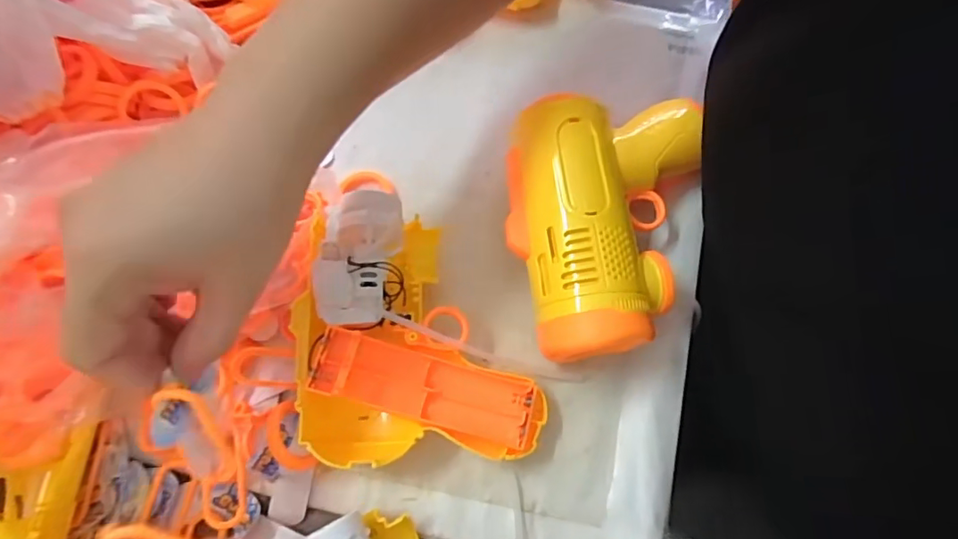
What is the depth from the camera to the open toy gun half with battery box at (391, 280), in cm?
27.7
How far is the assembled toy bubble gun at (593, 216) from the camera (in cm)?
28.4
